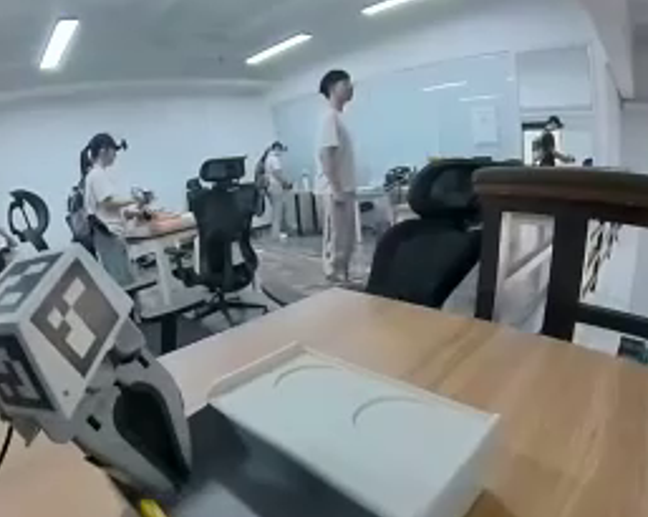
The distance from the camera to the spot at [167, 8] exceeds that to the spot at [561, 359] by 11.2 feet.
Between the spot at [21, 81] and the spot at [49, 394], the lens is nearest to the spot at [49, 394].
Measured from the camera, the spot at [8, 76] is 11.6 feet away.
